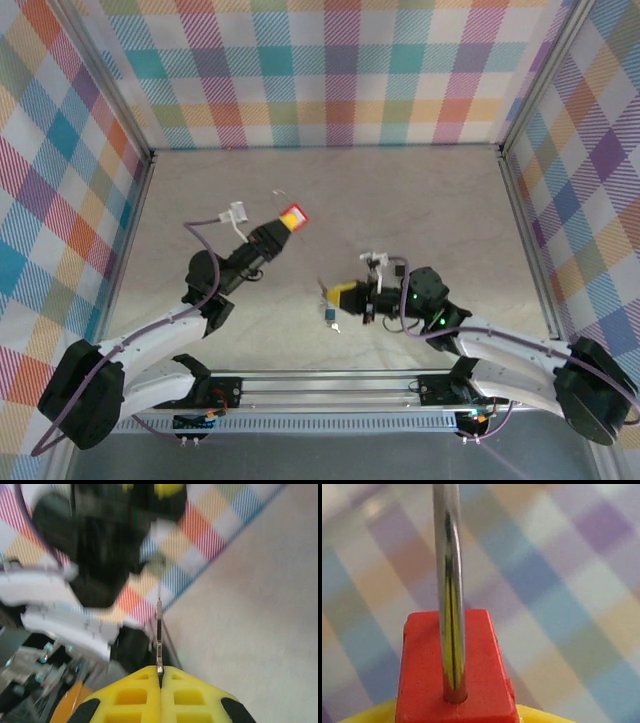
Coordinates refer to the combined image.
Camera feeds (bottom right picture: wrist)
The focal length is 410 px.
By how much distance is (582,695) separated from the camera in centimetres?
75.8

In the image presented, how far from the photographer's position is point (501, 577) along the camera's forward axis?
0.817 m

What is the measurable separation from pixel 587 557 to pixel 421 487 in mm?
386

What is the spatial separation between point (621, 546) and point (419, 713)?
0.799m

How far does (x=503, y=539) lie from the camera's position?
0.832 metres

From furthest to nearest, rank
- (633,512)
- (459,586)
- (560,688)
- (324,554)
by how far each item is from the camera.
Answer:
(324,554)
(633,512)
(560,688)
(459,586)

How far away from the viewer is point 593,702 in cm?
75.3

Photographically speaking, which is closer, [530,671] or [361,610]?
[530,671]

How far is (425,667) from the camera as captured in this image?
0.078m

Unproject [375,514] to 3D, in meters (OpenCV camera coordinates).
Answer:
(-0.233, -0.196, 0.865)

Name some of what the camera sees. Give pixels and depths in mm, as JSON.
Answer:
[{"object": "shackle", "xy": [447, 563], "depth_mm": 60}]

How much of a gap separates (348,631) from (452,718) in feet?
2.644

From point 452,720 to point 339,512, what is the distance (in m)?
0.862

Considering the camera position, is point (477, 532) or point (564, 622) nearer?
point (564, 622)

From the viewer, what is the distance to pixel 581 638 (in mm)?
778

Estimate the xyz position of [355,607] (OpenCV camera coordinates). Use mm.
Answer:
(-264, 7, 835)

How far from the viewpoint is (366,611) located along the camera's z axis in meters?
0.831

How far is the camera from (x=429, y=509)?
33.99 inches
